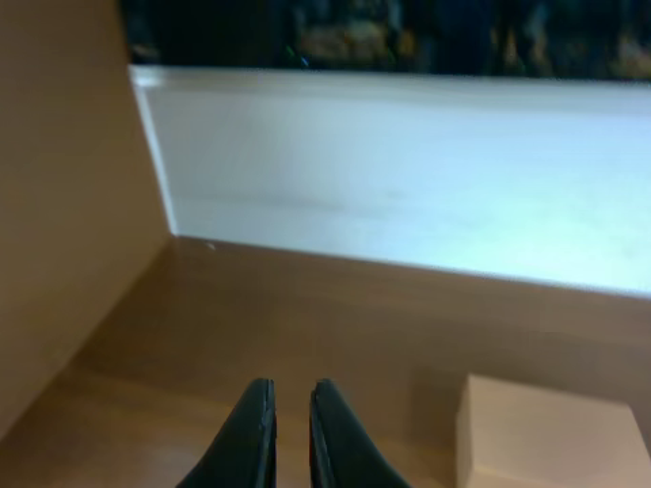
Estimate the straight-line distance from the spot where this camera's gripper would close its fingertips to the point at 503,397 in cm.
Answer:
57.2

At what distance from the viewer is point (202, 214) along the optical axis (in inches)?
40.37

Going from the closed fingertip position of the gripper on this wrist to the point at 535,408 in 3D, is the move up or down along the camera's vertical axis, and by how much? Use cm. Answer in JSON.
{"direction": "down", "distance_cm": 17.6}

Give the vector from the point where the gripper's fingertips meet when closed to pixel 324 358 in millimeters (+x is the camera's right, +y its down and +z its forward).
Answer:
(4, 164, 668)

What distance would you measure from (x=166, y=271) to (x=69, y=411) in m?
0.36

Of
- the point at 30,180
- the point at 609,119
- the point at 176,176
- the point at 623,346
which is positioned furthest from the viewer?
the point at 176,176

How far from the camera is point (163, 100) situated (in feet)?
2.90

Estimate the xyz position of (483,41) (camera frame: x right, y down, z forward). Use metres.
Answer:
(0.276, -0.355, 0.783)

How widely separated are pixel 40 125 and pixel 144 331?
1.290 ft

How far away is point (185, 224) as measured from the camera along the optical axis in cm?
105.2

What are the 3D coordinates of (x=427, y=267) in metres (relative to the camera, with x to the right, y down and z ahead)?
(0.223, 0.052, 0.979)

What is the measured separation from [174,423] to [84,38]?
65.1 centimetres

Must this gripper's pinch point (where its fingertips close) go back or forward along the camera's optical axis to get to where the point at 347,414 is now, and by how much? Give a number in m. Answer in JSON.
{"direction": "back", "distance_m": 0.021}

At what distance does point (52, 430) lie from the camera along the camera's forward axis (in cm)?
63.6

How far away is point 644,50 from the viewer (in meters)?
0.75

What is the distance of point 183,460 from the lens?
607 mm

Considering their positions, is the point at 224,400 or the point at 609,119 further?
the point at 609,119

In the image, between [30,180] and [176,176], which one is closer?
[30,180]

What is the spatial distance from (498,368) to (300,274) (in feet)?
1.39

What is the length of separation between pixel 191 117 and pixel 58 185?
0.995ft

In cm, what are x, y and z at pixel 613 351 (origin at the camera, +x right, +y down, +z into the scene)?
(50.2, 18.8, 79.0)

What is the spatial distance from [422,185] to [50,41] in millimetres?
680

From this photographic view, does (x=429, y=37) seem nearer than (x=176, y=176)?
Yes

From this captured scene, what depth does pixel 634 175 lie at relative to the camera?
30.90 inches

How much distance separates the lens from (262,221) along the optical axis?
1.00 metres

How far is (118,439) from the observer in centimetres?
62.9

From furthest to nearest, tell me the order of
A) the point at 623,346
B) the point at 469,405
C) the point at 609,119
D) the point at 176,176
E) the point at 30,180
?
1. the point at 176,176
2. the point at 623,346
3. the point at 609,119
4. the point at 30,180
5. the point at 469,405
